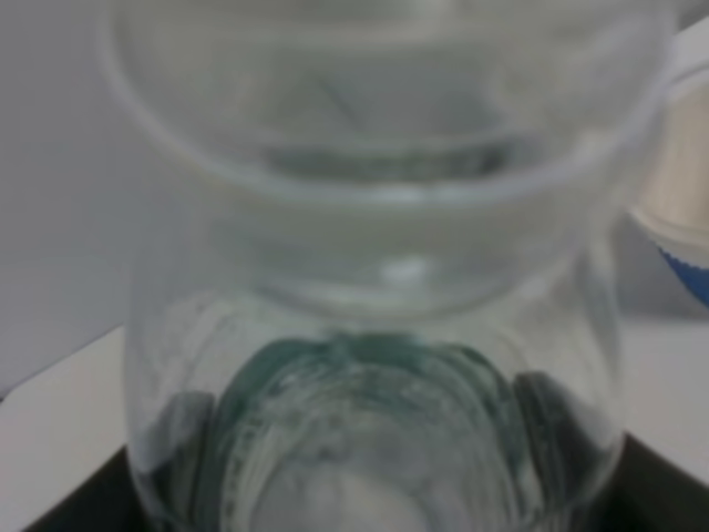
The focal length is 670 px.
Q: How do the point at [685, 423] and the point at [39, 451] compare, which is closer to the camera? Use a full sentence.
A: In the depth comparison of the point at [685, 423] and the point at [39, 451], the closer one is the point at [685, 423].
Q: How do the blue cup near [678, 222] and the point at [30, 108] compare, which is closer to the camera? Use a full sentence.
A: In the depth comparison of the blue cup near [678, 222] and the point at [30, 108], the closer one is the blue cup near [678, 222].
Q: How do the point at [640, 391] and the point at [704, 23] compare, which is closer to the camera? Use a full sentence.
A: In the depth comparison of the point at [640, 391] and the point at [704, 23], the closer one is the point at [640, 391].
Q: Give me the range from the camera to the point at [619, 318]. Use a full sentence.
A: The point at [619, 318] appears at a camera distance of 27.7 centimeters.
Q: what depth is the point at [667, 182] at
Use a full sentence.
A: The point at [667, 182] is at a depth of 28.9 centimeters.
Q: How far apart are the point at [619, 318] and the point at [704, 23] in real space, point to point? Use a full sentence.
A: The distance from the point at [619, 318] to the point at [704, 23] is 14.9 centimeters.
